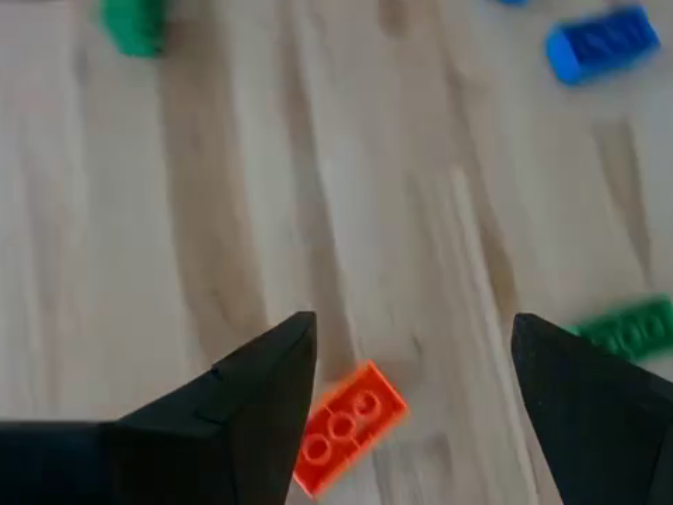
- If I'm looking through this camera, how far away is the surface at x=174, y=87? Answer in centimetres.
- 28.5 centimetres
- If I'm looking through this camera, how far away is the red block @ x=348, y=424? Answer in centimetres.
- 23.2 centimetres
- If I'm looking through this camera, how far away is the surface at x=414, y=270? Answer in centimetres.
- 27.4 centimetres
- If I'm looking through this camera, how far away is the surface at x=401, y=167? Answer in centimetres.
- 28.4 centimetres
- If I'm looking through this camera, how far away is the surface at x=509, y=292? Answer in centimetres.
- 27.4 centimetres
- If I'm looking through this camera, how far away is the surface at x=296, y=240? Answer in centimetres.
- 27.2 centimetres
